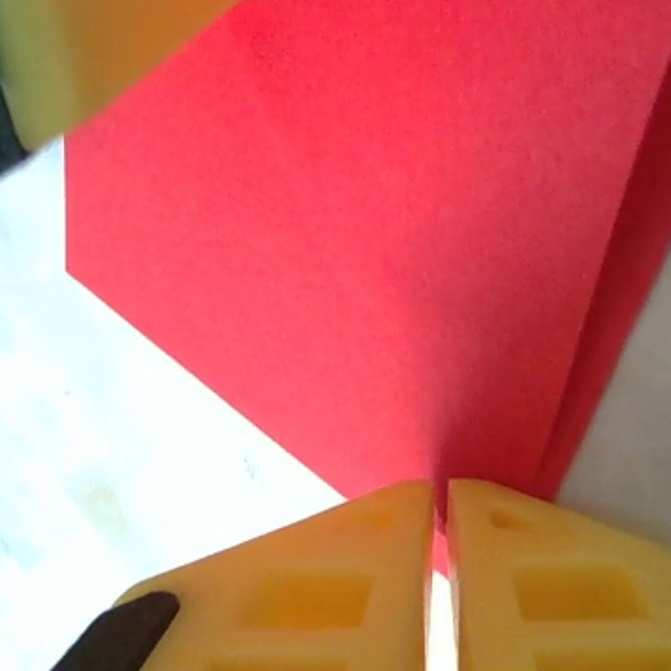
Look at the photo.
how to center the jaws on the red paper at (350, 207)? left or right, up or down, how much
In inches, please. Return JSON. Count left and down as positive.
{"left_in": 0.4, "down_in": -1.4}

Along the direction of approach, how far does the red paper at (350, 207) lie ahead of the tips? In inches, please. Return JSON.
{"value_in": 0.5}

